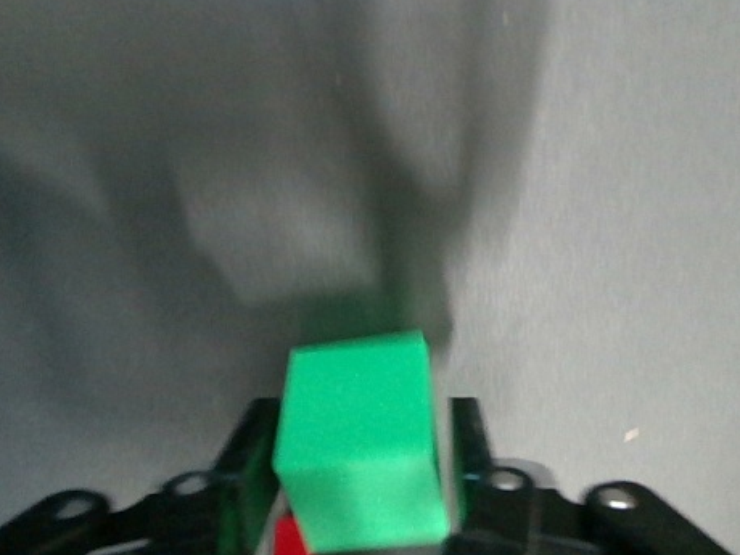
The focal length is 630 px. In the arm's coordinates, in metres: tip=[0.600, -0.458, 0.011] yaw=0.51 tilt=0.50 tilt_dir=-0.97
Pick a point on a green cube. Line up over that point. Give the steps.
Green cube: pixel (356, 446)
Where the gripper would land: (366, 459)
Offset right in the image ≈ -0.001 m
Offset up in the image ≈ 0.034 m
Image right, in the arm's axes = (cos(yaw), sin(yaw)) = (cos(0.51), sin(0.51)) = (0.873, 0.488)
Image up, in the arm's axes = (-sin(yaw), cos(yaw)) = (-0.488, 0.873)
Move = offset right × image right + offset up × image up = -0.001 × (0.873, 0.488) + 0.034 × (-0.488, 0.873) = (-0.017, 0.029) m
Target = tip + move = (0.600, -0.458) + (-0.017, 0.029) = (0.583, -0.429) m
Length of the move = √((-0.017)² + 0.029²) = 0.034 m
Already lined up (within 0.02 m)? 0.034 ≥ 0.02, so no
